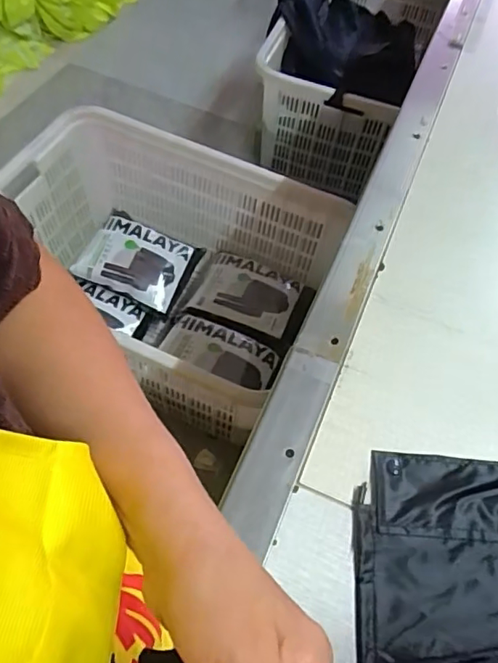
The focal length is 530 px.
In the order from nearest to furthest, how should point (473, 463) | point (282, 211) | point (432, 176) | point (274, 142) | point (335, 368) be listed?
point (473, 463)
point (335, 368)
point (432, 176)
point (282, 211)
point (274, 142)

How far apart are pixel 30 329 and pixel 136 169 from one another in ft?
3.854

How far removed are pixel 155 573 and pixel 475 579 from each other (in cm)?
30.7

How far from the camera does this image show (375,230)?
0.627 metres

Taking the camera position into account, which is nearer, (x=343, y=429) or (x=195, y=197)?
(x=343, y=429)

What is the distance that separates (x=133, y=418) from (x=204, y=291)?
1.113m

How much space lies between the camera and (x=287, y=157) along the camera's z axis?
68.26 inches

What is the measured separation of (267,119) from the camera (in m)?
1.658

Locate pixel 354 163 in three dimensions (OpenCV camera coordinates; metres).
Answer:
(0.333, -0.530, 1.671)

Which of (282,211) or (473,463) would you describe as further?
(282,211)

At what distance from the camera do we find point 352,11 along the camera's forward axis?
2067mm

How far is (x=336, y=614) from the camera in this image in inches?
15.69

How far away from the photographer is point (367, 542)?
1.394 ft

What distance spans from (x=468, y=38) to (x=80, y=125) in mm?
894

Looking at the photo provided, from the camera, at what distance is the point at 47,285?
299 millimetres

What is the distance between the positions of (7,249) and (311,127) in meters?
1.498

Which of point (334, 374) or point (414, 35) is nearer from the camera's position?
point (334, 374)

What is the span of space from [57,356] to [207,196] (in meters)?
1.153

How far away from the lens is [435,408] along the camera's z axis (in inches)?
19.80

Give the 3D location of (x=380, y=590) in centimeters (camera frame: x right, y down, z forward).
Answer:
(10.2, 20.0, 40.8)

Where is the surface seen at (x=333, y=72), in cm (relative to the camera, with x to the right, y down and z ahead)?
(24.8, -76.3, 155.6)

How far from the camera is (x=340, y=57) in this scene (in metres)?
1.674

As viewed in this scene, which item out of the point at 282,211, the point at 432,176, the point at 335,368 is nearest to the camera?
the point at 335,368
